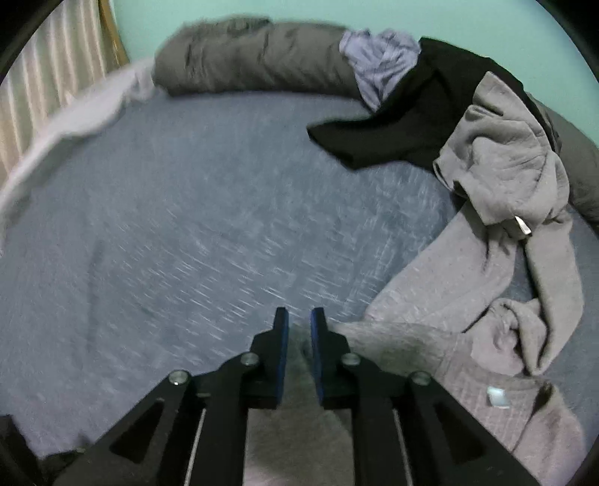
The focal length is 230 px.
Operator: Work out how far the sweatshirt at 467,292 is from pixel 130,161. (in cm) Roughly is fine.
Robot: 55 cm.
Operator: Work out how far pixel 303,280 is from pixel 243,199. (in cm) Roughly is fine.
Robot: 12 cm.
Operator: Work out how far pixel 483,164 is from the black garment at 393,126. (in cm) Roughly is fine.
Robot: 16 cm.
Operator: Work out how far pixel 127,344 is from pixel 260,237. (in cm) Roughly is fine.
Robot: 16 cm.
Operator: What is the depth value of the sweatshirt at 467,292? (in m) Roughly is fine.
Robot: 0.15 m.
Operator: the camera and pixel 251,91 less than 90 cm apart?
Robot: Yes.
